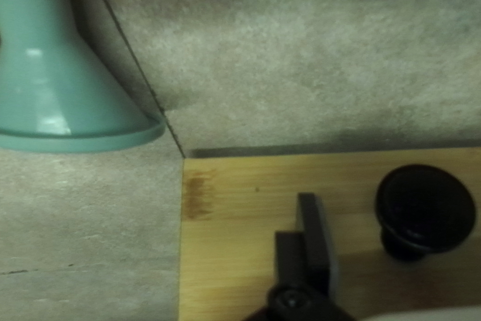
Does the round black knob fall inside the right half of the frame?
yes

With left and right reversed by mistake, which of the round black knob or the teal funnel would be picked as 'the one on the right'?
the teal funnel

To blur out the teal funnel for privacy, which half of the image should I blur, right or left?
left

